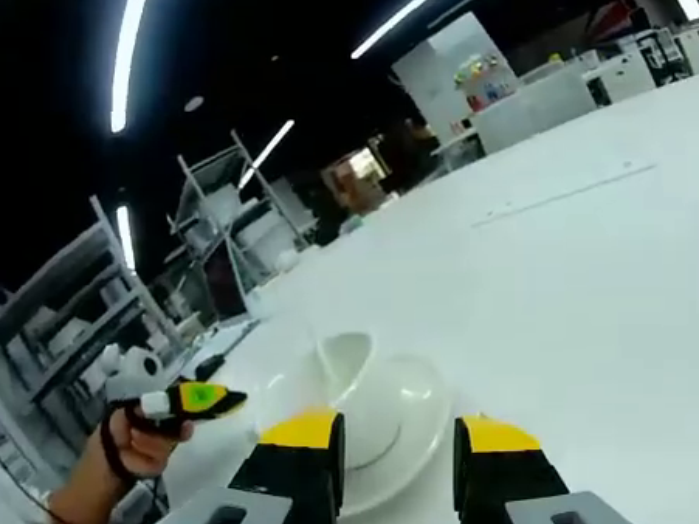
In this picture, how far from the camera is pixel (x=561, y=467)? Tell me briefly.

10.8 cm or so.

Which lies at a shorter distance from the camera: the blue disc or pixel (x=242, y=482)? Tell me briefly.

I don't see a blue disc.

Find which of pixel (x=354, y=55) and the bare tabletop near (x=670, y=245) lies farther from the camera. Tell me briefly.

pixel (x=354, y=55)

